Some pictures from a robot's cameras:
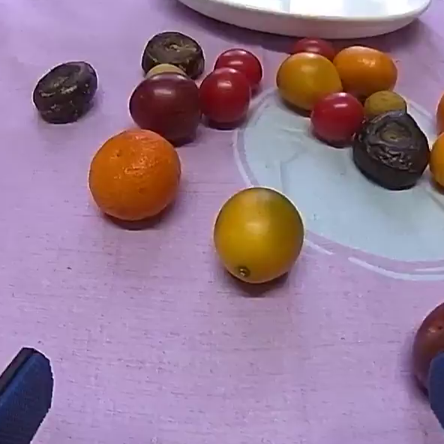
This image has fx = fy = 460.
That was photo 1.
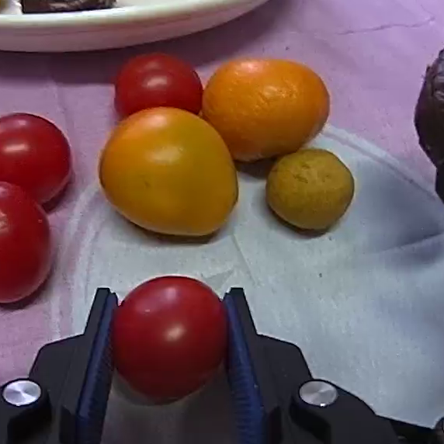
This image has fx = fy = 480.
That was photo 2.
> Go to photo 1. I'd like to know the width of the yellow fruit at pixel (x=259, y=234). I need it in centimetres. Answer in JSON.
{"result_cm": 3.7}
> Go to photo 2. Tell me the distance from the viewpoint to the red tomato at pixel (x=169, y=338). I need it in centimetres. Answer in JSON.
{"result_cm": 10.2}
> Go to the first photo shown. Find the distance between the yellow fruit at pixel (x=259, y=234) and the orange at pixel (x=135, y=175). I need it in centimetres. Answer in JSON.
{"result_cm": 6.2}
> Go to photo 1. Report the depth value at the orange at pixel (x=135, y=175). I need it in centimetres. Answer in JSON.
{"result_cm": 20.0}
